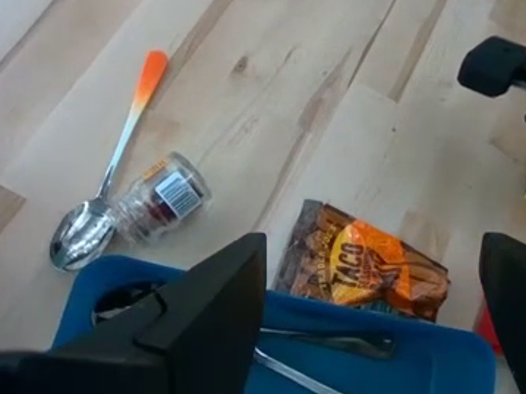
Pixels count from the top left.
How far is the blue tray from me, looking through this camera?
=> 34.7 cm
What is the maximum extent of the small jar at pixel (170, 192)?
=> 6.0 cm
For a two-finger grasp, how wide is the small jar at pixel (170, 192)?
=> 3.8 cm
